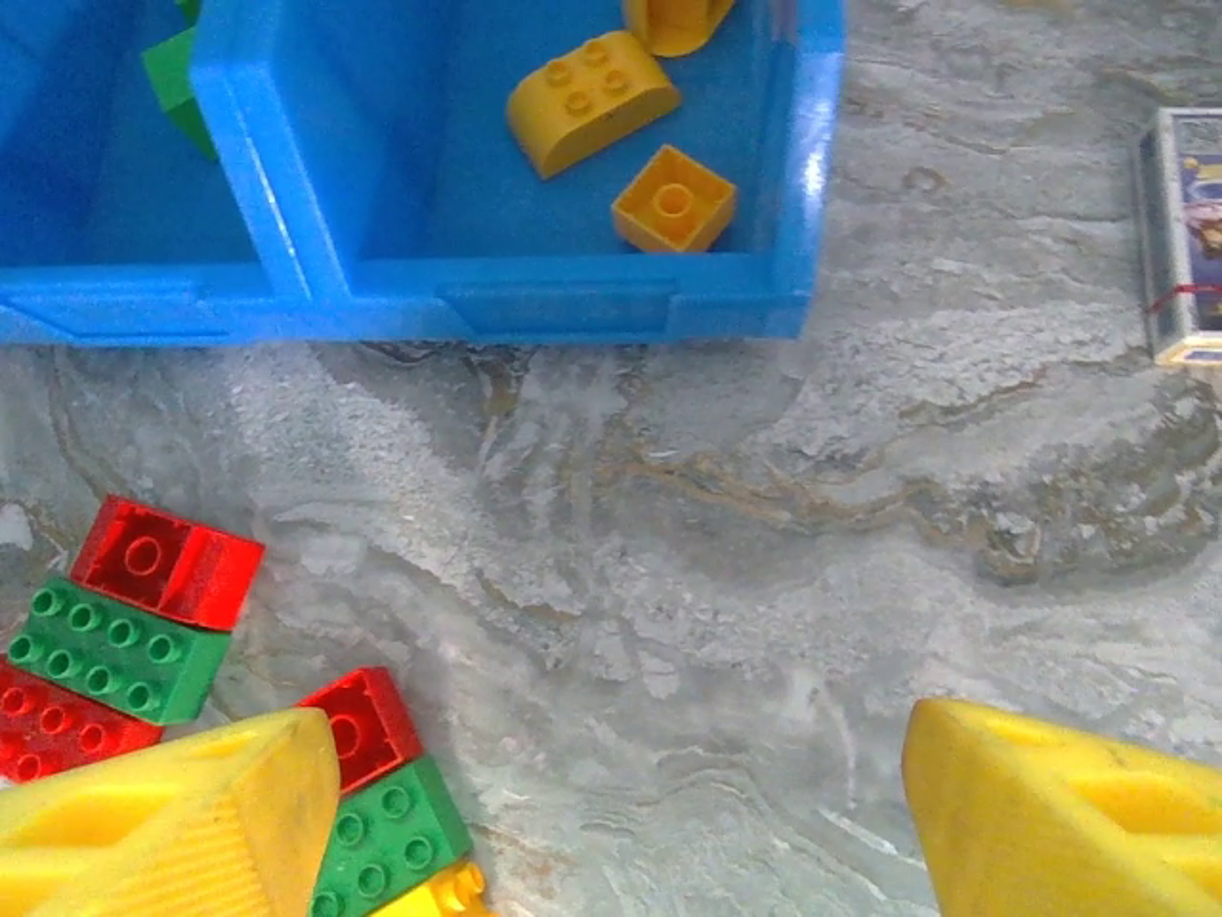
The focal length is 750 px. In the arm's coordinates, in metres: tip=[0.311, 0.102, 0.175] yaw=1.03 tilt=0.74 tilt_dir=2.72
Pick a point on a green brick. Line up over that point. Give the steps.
Green brick: pixel (142, 663)
Where the gripper would land: (677, 707)
Error right in the picture: about -0.177 m
Error up in the picture: about 0.017 m
Picture right, in the arm's axes = (cos(yaw), sin(yaw)) = (cos(1.03), sin(1.03)) = (0.515, 0.857)
Picture up, in the arm's axes = (-sin(yaw), cos(yaw)) = (-0.857, 0.515)
Move = error right * picture right + error up * picture up = -0.177 * (0.515, 0.857) + 0.017 * (-0.857, 0.515) = (-0.106, -0.143) m
New position = tip + move = (0.311, 0.102) + (-0.106, -0.143) = (0.205, -0.041) m
Distance to move = sqrt((-0.106)^2 + (-0.143)^2) = 0.178 m
Lined up to begin with (within 0.02 m)? 0.178 >= 0.02, so no
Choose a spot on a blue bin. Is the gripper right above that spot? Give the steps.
Blue bin: pixel (375, 209)
Where the gripper would land: (677, 707)
Error right in the picture: about -0.089 m
Error up in the picture: about 0.158 m
Picture right, in the arm's axes = (cos(yaw), sin(yaw)) = (cos(1.03), sin(1.03)) = (0.515, 0.857)
Picture up, in the arm's axes = (-sin(yaw), cos(yaw)) = (-0.857, 0.515)
Move = error right * picture right + error up * picture up = -0.089 * (0.515, 0.857) + 0.158 * (-0.857, 0.515) = (-0.181, 0.005) m
New position = tip + move = (0.311, 0.102) + (-0.181, 0.005) = (0.130, 0.107) m
Distance to move = sqrt((-0.181)^2 + 0.005^2) = 0.181 m
Lined up (within 0.02 m)? 0.181 >= 0.02, so no
